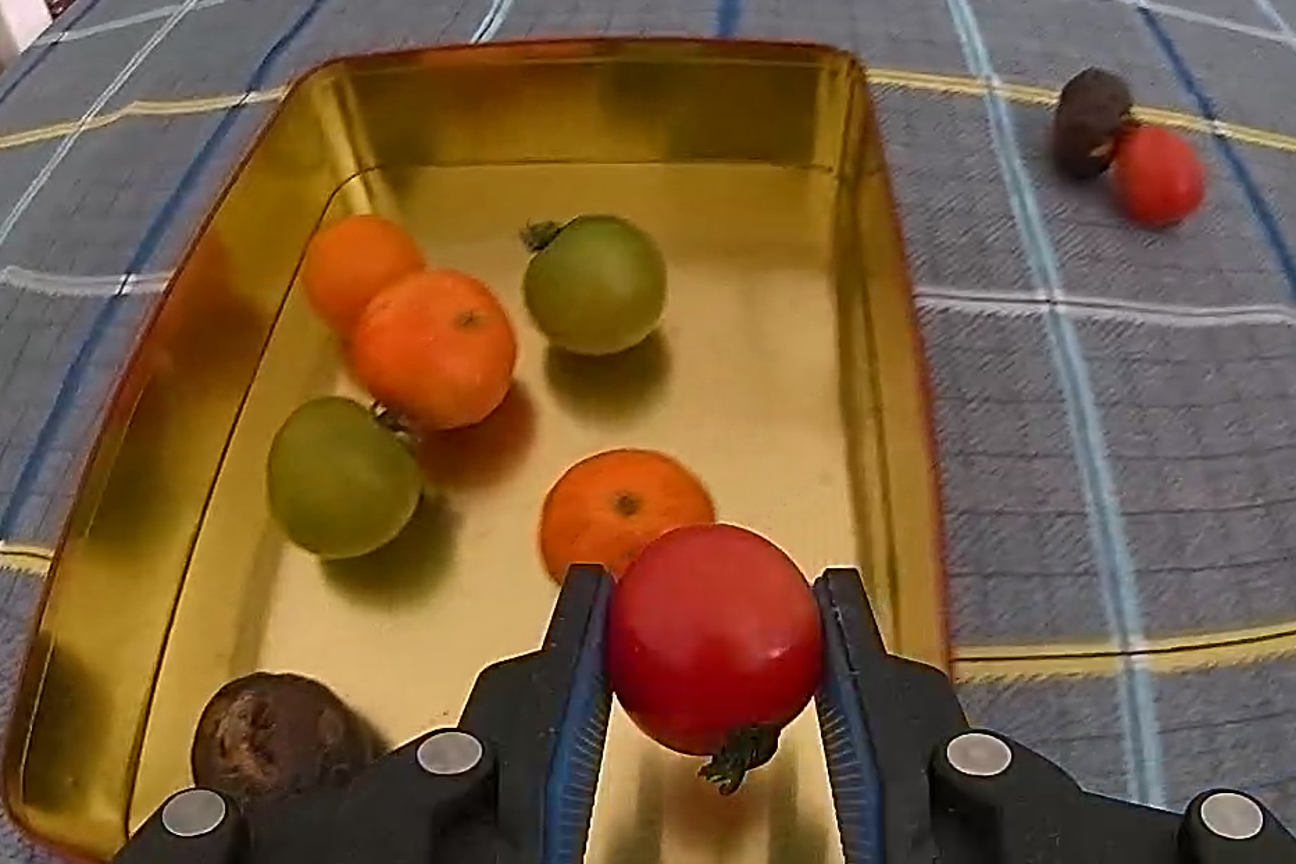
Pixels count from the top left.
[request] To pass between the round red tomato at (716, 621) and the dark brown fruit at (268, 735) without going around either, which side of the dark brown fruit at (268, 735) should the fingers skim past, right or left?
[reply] Right.
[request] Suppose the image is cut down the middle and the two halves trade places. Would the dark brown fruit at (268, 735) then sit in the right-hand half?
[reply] Yes.
